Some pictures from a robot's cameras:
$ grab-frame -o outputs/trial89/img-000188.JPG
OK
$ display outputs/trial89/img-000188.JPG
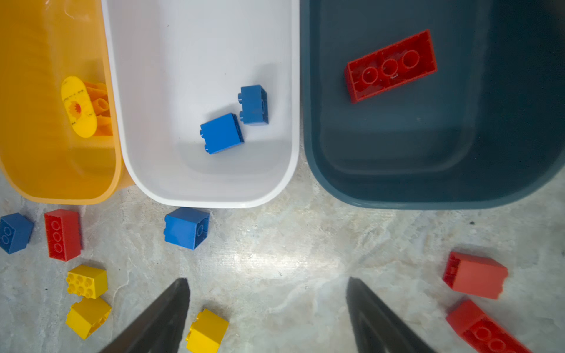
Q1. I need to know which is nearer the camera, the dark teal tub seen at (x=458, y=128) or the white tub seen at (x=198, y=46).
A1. Pretty sure it's the dark teal tub.

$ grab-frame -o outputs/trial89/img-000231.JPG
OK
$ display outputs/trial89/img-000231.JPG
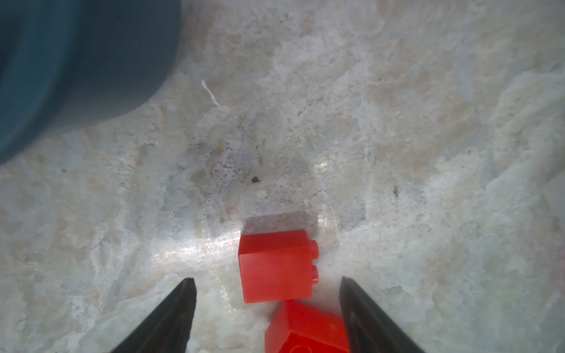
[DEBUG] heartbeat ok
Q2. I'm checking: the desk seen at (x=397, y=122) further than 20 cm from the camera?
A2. no

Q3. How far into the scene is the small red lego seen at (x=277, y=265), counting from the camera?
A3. The depth is 10.4 cm.

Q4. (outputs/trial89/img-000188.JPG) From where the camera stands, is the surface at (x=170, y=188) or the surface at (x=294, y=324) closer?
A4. The surface at (x=170, y=188) is the nearer one.

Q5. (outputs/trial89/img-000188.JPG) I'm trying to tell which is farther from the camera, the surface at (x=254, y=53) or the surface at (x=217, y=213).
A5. The surface at (x=217, y=213), I'd say.

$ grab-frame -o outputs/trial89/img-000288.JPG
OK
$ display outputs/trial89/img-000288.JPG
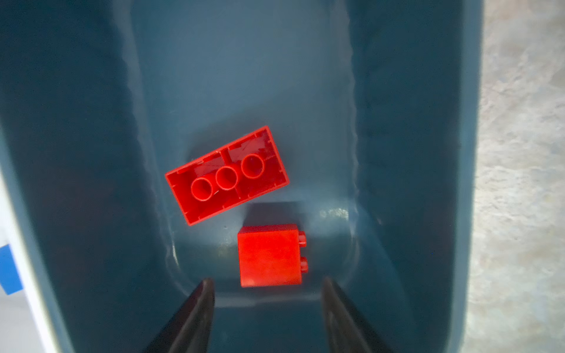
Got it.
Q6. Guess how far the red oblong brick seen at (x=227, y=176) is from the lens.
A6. It's roughly 11.5 cm from the lens.

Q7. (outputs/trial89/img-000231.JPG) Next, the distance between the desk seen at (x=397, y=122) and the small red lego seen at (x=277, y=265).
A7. About 9.2 cm, straight-line.

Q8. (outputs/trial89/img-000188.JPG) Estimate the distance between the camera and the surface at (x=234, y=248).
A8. It's about 25.2 cm away.

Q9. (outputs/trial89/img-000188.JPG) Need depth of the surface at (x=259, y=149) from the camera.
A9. 22.4 cm or so.

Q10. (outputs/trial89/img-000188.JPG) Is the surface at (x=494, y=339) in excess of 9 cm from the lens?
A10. yes

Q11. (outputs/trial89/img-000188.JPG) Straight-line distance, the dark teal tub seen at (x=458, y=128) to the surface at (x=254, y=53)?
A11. About 20.6 cm.

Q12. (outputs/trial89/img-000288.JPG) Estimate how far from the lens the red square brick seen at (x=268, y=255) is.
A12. The red square brick seen at (x=268, y=255) sits about 12.5 cm away.

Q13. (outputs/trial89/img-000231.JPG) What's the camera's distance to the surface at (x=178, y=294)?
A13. About 8.3 cm.

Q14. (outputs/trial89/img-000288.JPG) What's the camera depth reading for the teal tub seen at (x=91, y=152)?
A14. The depth is 10.1 cm.

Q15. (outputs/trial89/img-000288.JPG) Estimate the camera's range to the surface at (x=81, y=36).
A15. Estimated at 10.1 cm.

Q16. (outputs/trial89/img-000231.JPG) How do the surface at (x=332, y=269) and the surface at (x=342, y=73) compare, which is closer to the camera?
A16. That's the surface at (x=342, y=73).

